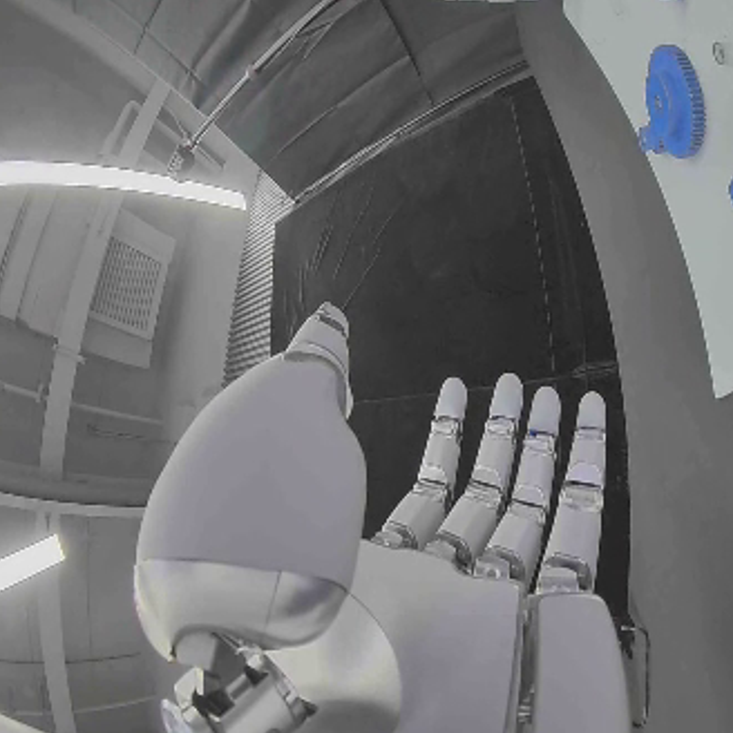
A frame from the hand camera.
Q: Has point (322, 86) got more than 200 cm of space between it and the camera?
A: No.
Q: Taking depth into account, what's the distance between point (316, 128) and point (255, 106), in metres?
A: 0.286 m.
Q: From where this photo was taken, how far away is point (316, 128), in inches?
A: 47.9 in.
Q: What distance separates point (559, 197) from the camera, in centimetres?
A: 68.2 cm.
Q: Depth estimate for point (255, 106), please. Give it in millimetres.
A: 1116 mm.
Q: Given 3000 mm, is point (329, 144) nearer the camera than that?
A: Yes.
